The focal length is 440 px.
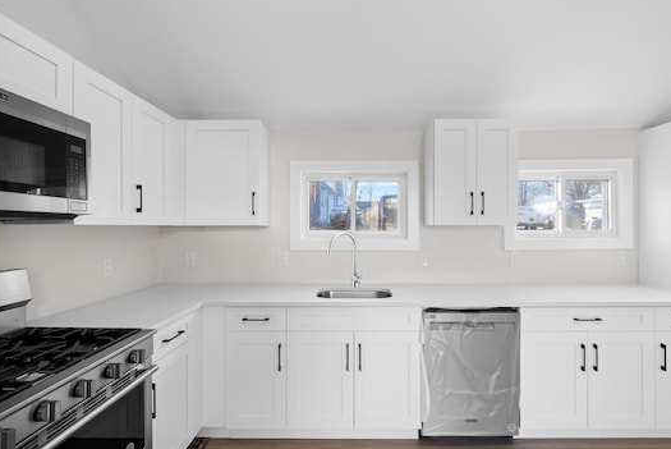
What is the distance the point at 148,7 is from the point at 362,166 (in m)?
1.72

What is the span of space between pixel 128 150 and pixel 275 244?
1.36m

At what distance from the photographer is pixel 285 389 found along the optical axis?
8.67 feet

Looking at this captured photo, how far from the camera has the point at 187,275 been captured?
3.47m

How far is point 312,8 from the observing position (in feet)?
8.27

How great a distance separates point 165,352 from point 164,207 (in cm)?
100

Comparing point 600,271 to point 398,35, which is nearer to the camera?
point 398,35

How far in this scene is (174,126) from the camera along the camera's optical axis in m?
3.02

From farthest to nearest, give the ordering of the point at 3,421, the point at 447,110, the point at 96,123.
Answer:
1. the point at 447,110
2. the point at 96,123
3. the point at 3,421

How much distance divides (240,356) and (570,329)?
6.54 ft

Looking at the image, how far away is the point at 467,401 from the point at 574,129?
7.23 feet

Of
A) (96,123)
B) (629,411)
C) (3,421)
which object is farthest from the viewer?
(629,411)

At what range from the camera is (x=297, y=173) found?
3421 millimetres

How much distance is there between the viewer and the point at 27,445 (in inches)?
48.7

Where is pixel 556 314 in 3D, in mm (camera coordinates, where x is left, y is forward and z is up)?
(-1332, 2578, -539)

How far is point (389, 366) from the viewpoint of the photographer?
103 inches

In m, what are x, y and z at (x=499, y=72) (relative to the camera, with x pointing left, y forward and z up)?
(-1.06, 2.83, 0.98)

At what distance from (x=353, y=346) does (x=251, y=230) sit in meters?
1.31

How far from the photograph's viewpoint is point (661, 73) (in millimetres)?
2780

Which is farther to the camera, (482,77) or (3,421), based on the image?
(482,77)

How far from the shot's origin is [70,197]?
1735 millimetres

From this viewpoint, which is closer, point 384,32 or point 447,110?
point 384,32

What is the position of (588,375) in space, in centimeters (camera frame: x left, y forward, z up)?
(-152, 256, -91)
